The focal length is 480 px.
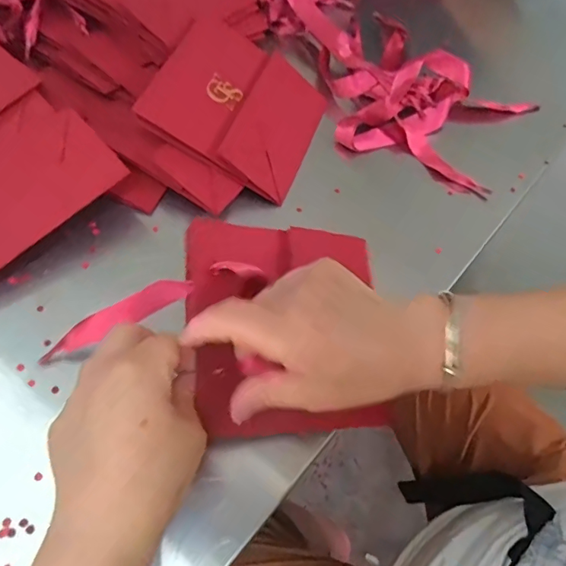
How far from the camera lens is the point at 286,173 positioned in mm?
419

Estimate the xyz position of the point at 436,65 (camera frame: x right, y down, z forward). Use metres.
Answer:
(0.153, -0.217, 0.482)

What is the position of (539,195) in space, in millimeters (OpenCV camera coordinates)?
(958, -328, 1800)

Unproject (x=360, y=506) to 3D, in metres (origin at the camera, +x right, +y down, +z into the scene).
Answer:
(0.169, 0.484, 1.046)

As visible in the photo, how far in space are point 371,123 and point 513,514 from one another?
1.139 ft

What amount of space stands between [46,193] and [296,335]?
23.6cm

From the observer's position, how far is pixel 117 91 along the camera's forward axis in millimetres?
420

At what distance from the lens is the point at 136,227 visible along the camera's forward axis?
393 mm

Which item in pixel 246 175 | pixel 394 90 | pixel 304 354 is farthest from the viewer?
pixel 394 90

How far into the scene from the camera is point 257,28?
1.593 ft

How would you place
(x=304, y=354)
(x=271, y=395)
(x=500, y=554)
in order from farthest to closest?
(x=500, y=554) > (x=271, y=395) > (x=304, y=354)

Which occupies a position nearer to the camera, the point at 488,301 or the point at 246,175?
the point at 488,301

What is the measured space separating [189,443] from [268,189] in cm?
23.3

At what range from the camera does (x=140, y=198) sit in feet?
1.304

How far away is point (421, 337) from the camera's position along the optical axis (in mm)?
264

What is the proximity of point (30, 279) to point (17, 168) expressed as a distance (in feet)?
0.270

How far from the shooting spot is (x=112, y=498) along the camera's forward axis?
208 millimetres

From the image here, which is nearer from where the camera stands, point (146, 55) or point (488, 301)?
point (488, 301)

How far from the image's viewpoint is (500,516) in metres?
0.352

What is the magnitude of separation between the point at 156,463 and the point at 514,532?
0.865ft

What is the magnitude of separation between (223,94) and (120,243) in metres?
0.158

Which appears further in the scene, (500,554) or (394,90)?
(394,90)

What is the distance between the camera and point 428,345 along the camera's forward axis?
265 millimetres
